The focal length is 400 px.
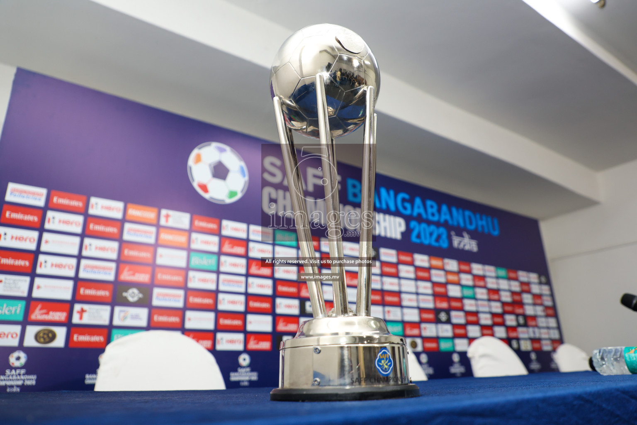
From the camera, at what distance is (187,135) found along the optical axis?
2342 millimetres

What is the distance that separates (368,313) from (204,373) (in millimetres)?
871

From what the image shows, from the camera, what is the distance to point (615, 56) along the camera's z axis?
2.56 m

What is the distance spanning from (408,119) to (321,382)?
2.23 meters

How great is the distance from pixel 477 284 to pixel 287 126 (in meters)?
3.09

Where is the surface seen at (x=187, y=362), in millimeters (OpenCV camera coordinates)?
(-401, 459, 1237)

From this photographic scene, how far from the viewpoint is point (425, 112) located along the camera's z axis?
104 inches

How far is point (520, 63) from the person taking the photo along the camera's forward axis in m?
2.45

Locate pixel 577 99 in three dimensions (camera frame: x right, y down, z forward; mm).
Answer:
(1782, -778, 2783)

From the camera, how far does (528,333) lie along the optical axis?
3553 mm

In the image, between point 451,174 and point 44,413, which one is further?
point 451,174

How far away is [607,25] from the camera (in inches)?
92.2

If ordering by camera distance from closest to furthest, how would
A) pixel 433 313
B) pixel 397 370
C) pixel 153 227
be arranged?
pixel 397 370, pixel 153 227, pixel 433 313

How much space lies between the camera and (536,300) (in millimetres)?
3756

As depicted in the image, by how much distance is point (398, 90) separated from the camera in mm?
2543

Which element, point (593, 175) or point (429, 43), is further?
point (593, 175)

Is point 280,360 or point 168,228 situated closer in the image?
point 280,360

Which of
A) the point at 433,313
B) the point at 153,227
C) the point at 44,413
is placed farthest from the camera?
the point at 433,313

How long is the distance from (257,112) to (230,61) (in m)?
0.44

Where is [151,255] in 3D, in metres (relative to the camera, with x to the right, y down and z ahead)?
(-0.83, 0.21, 2.01)

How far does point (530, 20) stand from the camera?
2.12 meters

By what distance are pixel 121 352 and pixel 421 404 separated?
112 centimetres

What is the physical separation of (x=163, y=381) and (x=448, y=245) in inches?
104
